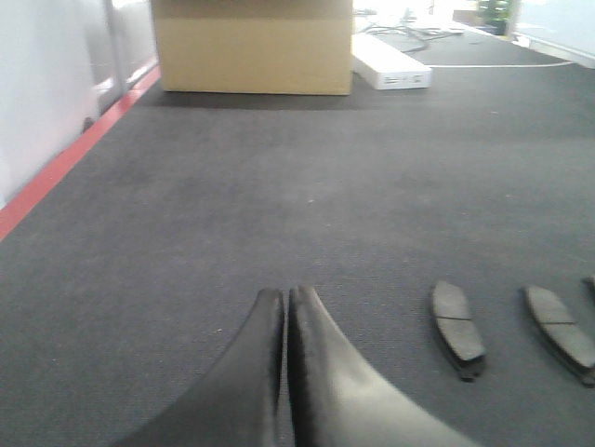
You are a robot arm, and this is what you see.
Question: Distance of pixel 125,326 from the lens? A rough figure will do.
Answer: 0.42m

Question: Guess how far pixel 526,250 is from the lens. A rough figure will do.
Answer: 0.53m

Question: Find the depth of pixel 245,42. A rough figure will do.
Answer: 1.06m

Question: Compute the depth of pixel 231,162 in camera coordinates. A rough figure will do.
Answer: 0.75m

Question: If I drew a straight line from pixel 526,250 to pixel 194,388, how long would it be? A rough figure will do.
Answer: 0.53m

Question: quick check: pixel 194,388 or pixel 458,399 closer to cam?
Answer: Pixel 194,388

Question: camera to pixel 67,65 distance pls
A rough figure will do.
Answer: 0.86m

